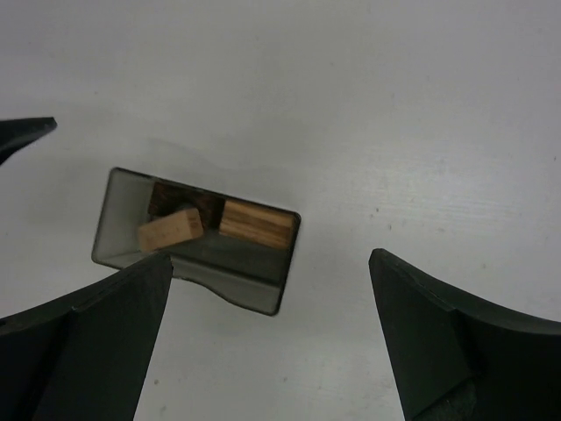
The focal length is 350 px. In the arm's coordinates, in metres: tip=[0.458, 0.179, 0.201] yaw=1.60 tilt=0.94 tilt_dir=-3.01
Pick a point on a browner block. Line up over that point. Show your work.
Browner block: pixel (256, 224)
Where the gripper would land: (305, 245)
Offset right in the image ≈ -0.038 m
Offset up in the image ≈ 0.019 m
Image right, in the arm's axes = (cos(yaw), sin(yaw)) = (cos(1.60), sin(1.60)) = (-0.029, 1.000)
Image up, in the arm's axes = (-sin(yaw), cos(yaw)) = (-1.000, -0.029)
Move = offset right × image right + offset up × image up = -0.038 × (-0.029, 1.000) + 0.019 × (-1.000, -0.029) = (-0.018, -0.039) m
New position = tip + move = (0.458, 0.179) + (-0.018, -0.039) = (0.440, 0.140) m
Distance to move = √((-0.018)² + (-0.039)²) = 0.043 m
Lined up to begin with (within 0.02 m)? 0.043 ≥ 0.02, so no
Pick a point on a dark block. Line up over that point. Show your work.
Dark block: pixel (175, 200)
Where the gripper would land: (305, 245)
Offset right in the image ≈ -0.124 m
Offset up in the image ≈ 0.045 m
Image right, in the arm's axes = (cos(yaw), sin(yaw)) = (cos(1.60), sin(1.60)) = (-0.029, 1.000)
Image up, in the arm's axes = (-sin(yaw), cos(yaw)) = (-1.000, -0.029)
Move = offset right × image right + offset up × image up = -0.124 × (-0.029, 1.000) + 0.045 × (-1.000, -0.029) = (-0.041, -0.125) m
New position = tip + move = (0.458, 0.179) + (-0.041, -0.125) = (0.417, 0.054) m
Distance to move = √((-0.041)² + (-0.125)²) = 0.132 m
Lined up to begin with (within 0.02 m)? 0.132 ≥ 0.02, so no
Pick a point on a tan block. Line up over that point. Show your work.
Tan block: pixel (169, 230)
Where the gripper would land: (305, 245)
Offset right in the image ≈ -0.113 m
Offset up in the image ≈ 0.015 m
Image right, in the arm's axes = (cos(yaw), sin(yaw)) = (cos(1.60), sin(1.60)) = (-0.029, 1.000)
Image up, in the arm's axes = (-sin(yaw), cos(yaw)) = (-1.000, -0.029)
Move = offset right × image right + offset up × image up = -0.113 × (-0.029, 1.000) + 0.015 × (-1.000, -0.029) = (-0.012, -0.113) m
New position = tip + move = (0.458, 0.179) + (-0.012, -0.113) = (0.446, 0.066) m
Distance to move = √((-0.012)² + (-0.113)²) = 0.114 m
Lined up to begin with (within 0.02 m)? 0.114 ≥ 0.02, so no
